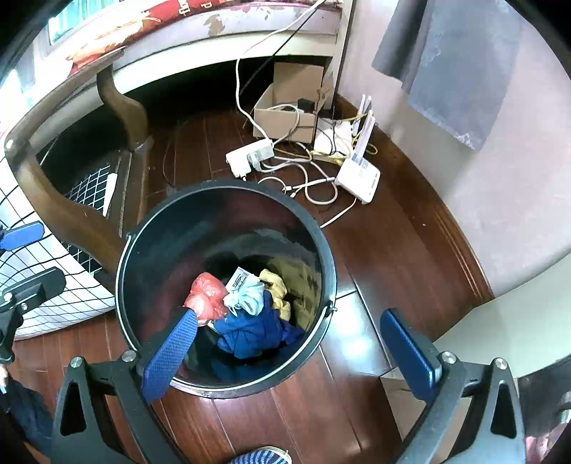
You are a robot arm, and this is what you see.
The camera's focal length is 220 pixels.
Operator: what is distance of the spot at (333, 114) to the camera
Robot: About 29.7 in.
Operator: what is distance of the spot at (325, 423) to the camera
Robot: About 12.7 in.
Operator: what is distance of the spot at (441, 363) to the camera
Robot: About 2.3 in.
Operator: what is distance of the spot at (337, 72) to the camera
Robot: About 26.0 in.
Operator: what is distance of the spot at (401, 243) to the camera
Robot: About 20.3 in.
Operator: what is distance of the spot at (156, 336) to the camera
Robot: About 3.0 in.
